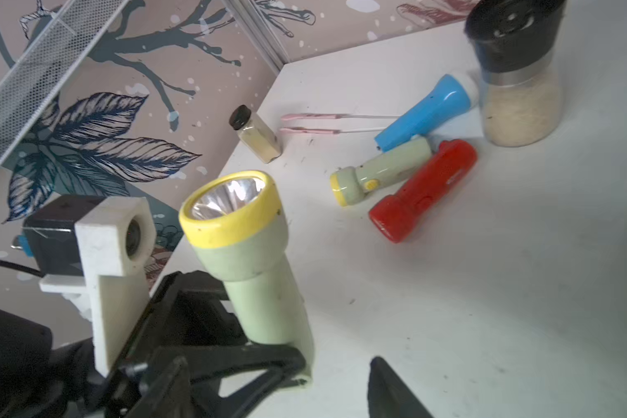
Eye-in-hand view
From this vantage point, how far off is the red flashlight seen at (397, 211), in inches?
11.6 in
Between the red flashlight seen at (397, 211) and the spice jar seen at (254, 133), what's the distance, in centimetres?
29.1 cm
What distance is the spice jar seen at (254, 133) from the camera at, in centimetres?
49.4 cm
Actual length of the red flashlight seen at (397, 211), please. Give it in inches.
4.9 in
